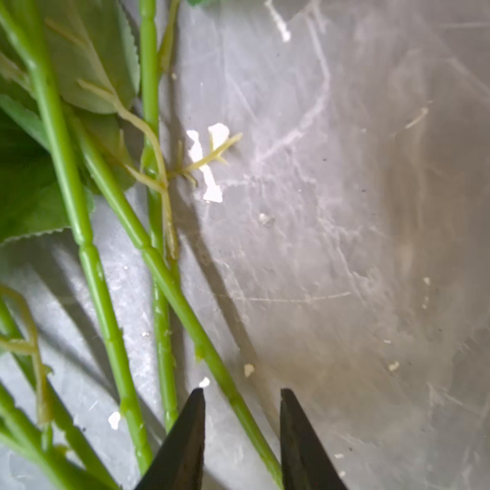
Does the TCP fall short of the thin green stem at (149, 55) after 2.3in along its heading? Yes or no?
no
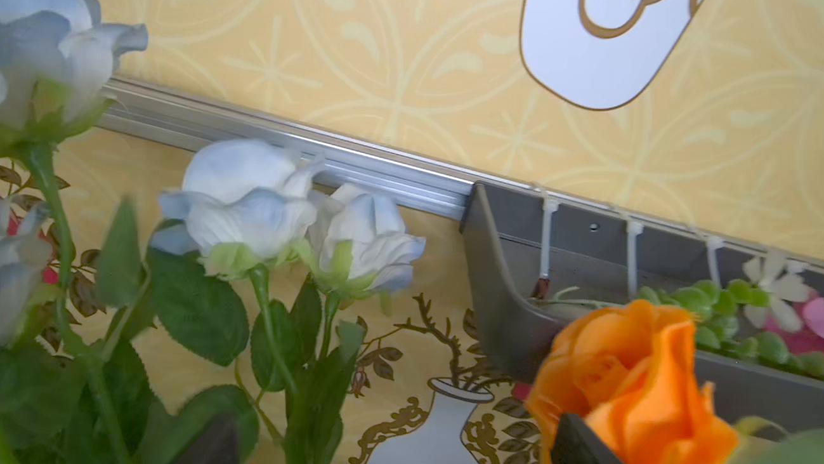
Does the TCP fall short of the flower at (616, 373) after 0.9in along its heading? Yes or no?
yes
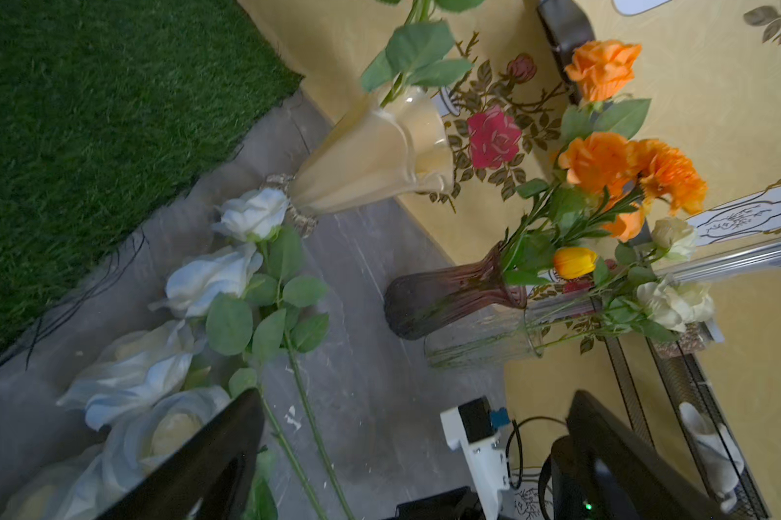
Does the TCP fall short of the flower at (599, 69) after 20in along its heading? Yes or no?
no
